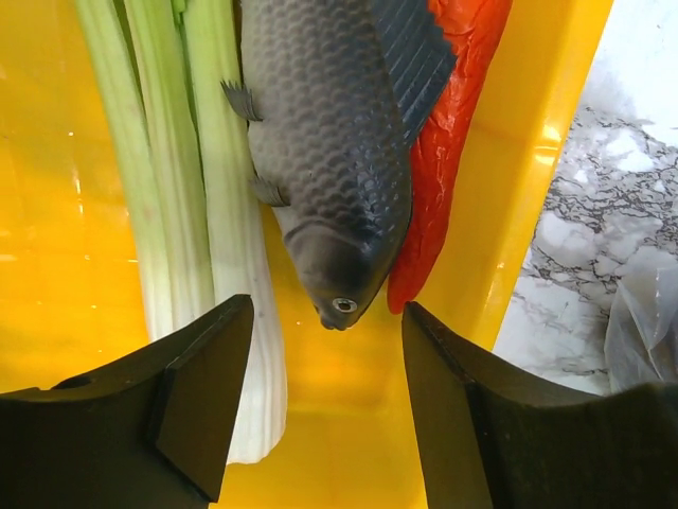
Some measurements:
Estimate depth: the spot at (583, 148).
about 190 mm
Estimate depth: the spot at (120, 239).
about 192 mm
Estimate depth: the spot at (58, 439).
about 51 mm
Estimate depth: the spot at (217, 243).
about 163 mm
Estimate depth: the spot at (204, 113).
about 150 mm
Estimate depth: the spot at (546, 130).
about 123 mm
